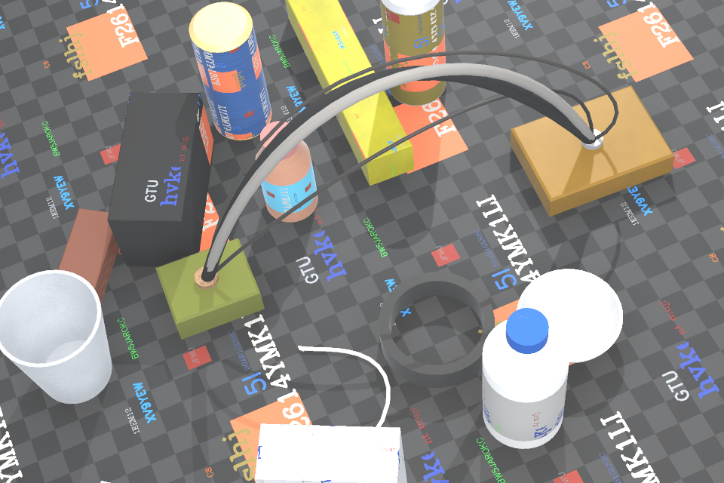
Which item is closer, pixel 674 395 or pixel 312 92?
pixel 674 395

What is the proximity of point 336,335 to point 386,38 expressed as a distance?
259 mm

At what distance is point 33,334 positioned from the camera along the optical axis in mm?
1160

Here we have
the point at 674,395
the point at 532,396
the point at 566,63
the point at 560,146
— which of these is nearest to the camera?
the point at 532,396

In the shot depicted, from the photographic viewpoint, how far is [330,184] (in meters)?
1.133

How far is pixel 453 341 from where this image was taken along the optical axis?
46.12 inches

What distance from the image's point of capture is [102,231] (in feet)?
4.000

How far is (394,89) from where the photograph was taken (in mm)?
1285

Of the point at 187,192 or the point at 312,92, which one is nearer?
the point at 187,192

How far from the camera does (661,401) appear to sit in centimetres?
113.1

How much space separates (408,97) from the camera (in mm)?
1282

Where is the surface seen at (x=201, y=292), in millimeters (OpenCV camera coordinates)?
(-131, 42, 1177)

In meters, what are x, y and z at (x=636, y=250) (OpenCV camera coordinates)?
(0.229, 0.008, 1.202)

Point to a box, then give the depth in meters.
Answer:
[161, 178], 1.183 meters

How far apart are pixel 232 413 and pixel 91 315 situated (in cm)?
13.7

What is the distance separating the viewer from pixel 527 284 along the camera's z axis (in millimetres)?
1193

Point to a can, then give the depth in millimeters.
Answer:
[231, 69], 1199 millimeters

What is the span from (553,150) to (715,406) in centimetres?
25.6

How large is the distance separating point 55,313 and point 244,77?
0.826 ft
